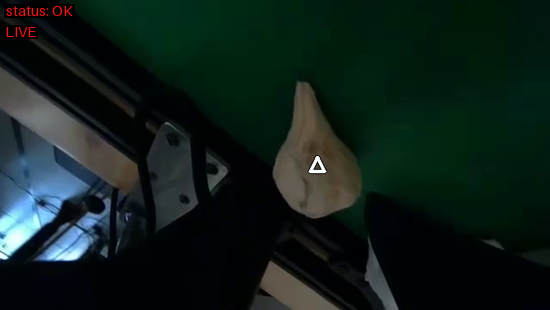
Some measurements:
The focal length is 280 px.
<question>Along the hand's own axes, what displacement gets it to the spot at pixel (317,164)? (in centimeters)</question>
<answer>Should be 1.0 cm to the right, 0.4 cm up and 3.5 cm forward.</answer>
